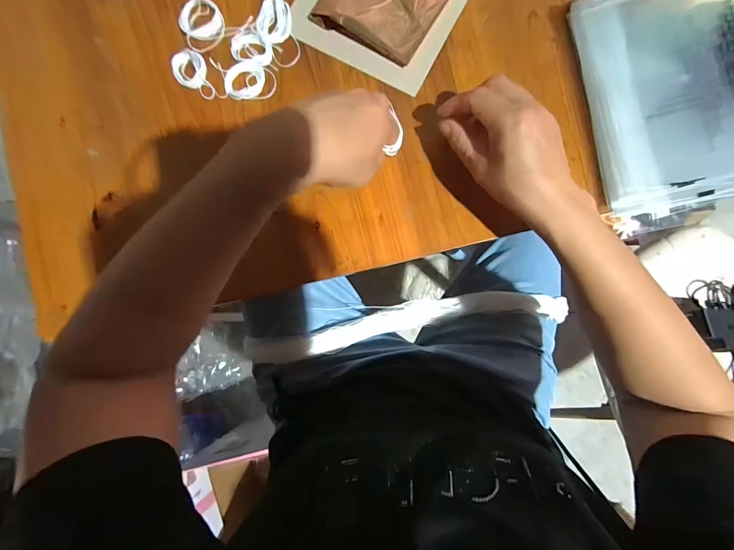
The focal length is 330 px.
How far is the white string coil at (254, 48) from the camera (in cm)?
34.3
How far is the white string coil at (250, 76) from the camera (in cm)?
34.5
